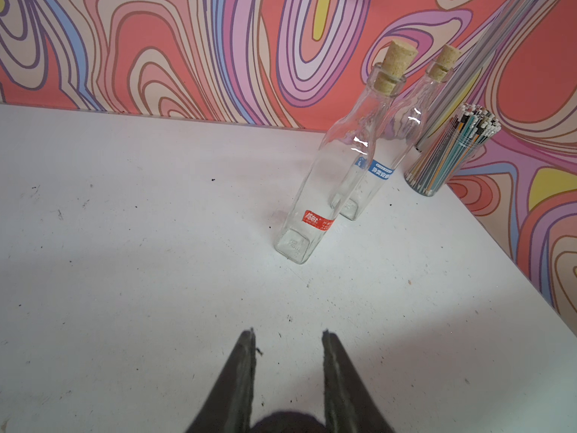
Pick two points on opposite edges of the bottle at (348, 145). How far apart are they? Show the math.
Actual span ≈ 26.9 cm
Edges: (292, 260), (401, 41)
Apparent span = √((401 − 292)² + (260 − 41)²) = 245 px
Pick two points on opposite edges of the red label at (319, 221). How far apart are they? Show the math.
Actual span ≈ 3.3 cm
Edges: (304, 215), (330, 226)
Apparent span = √((330 − 304)² + (226 − 215)²) = 28 px
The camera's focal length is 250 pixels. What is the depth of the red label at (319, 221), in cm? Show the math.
Distance from the camera = focal length × actual span / apparent span = 250 × 3.3 / 28 = 29.5 cm
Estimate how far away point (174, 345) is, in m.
0.265
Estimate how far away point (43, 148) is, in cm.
36.4
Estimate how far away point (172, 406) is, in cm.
23.4
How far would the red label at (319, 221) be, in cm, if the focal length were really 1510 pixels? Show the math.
Distance from the camera = focal length × actual span / apparent span = 1510 × 3.3 / 28 = 178.0 cm
